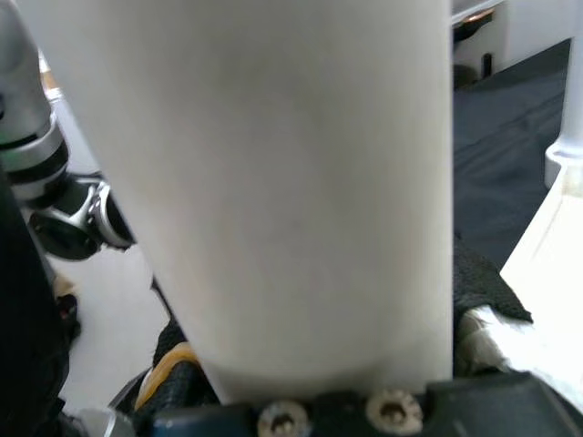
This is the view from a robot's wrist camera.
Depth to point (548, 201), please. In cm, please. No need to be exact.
35cm
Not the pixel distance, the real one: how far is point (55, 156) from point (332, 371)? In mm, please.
338mm
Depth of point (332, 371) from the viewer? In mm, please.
63mm
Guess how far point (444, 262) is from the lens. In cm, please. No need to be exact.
6cm
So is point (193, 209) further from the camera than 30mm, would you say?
yes
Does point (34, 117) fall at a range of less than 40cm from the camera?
yes
